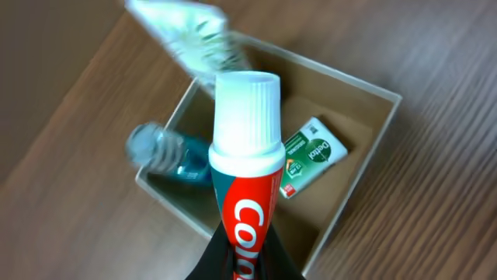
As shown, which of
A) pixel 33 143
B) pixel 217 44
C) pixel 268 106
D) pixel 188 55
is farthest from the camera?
pixel 33 143

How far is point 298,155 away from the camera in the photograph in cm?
28.5

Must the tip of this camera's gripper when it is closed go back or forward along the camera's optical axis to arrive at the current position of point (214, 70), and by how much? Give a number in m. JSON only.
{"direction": "forward", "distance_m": 0.097}

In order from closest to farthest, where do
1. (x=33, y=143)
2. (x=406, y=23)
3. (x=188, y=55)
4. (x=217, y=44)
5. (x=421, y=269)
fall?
(x=217, y=44) < (x=188, y=55) < (x=421, y=269) < (x=406, y=23) < (x=33, y=143)

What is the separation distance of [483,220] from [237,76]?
317 mm

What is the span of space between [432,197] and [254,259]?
0.275 m

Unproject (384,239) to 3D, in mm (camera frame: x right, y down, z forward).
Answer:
(148, 107, 272)

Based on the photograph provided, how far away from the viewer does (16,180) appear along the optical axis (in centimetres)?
45.5

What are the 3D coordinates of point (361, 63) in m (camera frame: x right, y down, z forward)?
(0.144, -0.099, 0.321)

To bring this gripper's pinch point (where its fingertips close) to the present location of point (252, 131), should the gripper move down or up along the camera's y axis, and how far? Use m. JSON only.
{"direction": "up", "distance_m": 0.036}

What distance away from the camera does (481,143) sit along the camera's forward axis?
266 millimetres

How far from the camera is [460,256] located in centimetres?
25.0

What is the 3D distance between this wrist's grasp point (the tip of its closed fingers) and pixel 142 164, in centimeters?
10.9

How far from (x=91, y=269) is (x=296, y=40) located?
448 millimetres

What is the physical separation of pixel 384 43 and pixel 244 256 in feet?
1.114

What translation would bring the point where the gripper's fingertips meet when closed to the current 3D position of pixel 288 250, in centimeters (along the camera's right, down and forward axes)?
(4.8, 9.6, 20.1)

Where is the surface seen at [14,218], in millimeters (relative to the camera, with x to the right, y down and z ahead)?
(-409, 136, 436)

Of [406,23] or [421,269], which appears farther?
[406,23]

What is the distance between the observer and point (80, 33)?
432 millimetres

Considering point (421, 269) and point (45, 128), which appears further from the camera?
point (45, 128)

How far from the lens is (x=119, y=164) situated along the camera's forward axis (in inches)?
15.59

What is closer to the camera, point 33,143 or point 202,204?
point 202,204

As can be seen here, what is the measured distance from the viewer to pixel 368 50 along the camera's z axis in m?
0.322

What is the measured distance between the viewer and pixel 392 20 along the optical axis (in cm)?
32.2

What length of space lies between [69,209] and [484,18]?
0.629 m

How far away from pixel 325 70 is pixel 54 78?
18.20 inches

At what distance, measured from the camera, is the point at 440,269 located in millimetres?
252
